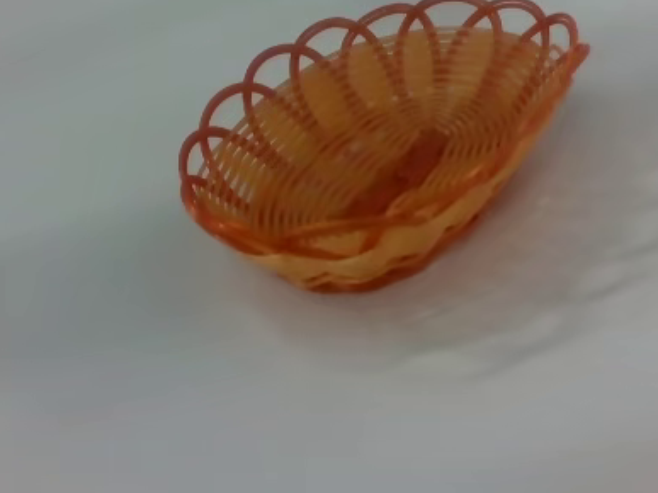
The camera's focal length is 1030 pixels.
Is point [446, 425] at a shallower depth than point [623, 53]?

yes

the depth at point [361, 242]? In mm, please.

about 321 mm

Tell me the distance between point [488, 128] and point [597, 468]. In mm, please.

about 168 mm

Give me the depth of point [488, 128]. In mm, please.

about 407 mm

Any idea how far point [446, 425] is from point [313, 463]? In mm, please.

about 39 mm

